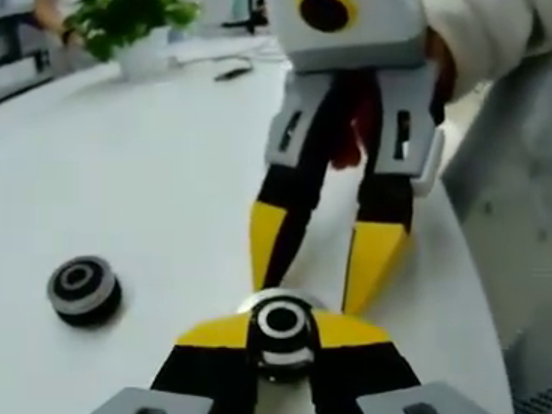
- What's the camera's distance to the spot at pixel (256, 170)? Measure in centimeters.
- Its depth is about 28.1 cm.
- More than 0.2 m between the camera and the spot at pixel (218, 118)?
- Yes.
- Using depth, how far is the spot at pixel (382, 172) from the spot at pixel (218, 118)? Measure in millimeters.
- Straight line: 315 mm.
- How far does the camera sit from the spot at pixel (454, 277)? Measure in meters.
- Around 0.163 m.
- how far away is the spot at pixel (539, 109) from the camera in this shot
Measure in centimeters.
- Its depth is about 17.5 cm.
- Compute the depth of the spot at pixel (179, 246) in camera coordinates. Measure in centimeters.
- I'd estimate 19.9 cm.
